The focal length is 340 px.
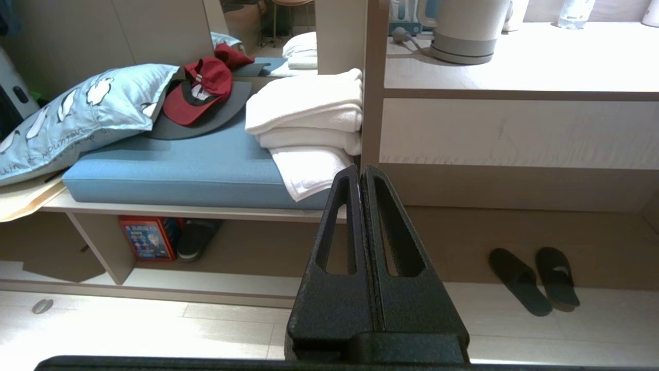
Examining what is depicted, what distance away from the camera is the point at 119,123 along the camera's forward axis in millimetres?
841

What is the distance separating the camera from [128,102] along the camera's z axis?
0.856 meters

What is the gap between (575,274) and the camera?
118.3 cm

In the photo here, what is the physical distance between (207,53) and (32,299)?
1058 mm

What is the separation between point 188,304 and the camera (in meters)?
1.138

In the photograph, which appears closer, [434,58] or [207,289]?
[434,58]

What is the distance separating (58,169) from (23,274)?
1.761 ft

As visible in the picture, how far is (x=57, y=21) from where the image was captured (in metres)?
1.065

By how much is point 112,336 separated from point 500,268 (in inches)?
51.84

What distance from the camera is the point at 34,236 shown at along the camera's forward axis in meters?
1.297

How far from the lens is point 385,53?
581 mm

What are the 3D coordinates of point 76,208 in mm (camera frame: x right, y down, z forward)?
(-686, 56, 896)

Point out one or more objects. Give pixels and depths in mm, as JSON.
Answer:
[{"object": "slippers", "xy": [531, 281], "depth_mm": 1143}, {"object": "shoe shelf", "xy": [217, 280], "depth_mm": 1121}]

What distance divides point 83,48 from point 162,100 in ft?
1.317

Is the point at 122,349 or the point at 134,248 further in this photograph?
the point at 134,248

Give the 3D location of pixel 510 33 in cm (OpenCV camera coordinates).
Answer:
(47.7, -41.4, 89.6)

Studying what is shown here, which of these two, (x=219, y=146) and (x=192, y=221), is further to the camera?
(x=192, y=221)

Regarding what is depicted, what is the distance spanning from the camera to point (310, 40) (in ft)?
4.032
